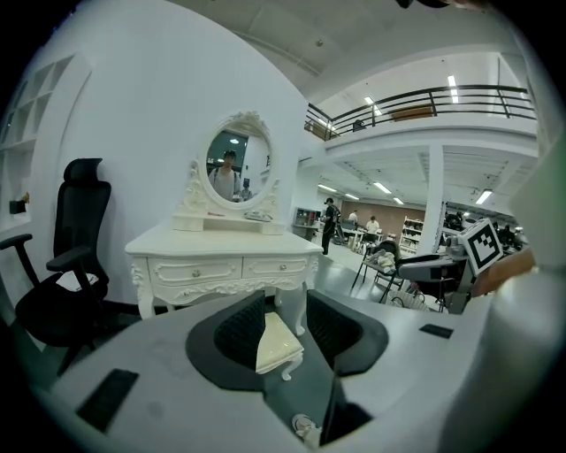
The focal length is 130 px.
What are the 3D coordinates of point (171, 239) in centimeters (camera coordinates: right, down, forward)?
(-51.4, 5.6, 49.1)

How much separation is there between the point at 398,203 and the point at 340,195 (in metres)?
2.891

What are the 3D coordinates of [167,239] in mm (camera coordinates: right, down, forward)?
(-524, 56, 478)

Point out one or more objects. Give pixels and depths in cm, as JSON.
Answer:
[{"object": "stool", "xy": [278, 342], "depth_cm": 45.6}]

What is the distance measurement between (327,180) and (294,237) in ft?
15.012

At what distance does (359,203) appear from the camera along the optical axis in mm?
5750

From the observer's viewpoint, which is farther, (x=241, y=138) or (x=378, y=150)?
(x=378, y=150)

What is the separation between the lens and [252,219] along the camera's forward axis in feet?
2.728

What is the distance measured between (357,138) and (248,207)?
2.694 metres

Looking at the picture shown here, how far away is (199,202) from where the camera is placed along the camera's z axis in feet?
2.405

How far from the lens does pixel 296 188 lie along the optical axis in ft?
13.727

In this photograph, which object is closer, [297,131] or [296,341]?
[296,341]

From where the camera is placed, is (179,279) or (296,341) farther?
(296,341)

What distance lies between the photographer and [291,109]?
0.896 metres

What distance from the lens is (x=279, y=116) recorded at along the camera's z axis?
86.2 cm

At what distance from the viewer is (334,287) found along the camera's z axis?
1.739 m

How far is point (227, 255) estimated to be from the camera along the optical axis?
0.519m

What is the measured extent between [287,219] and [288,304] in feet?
2.888
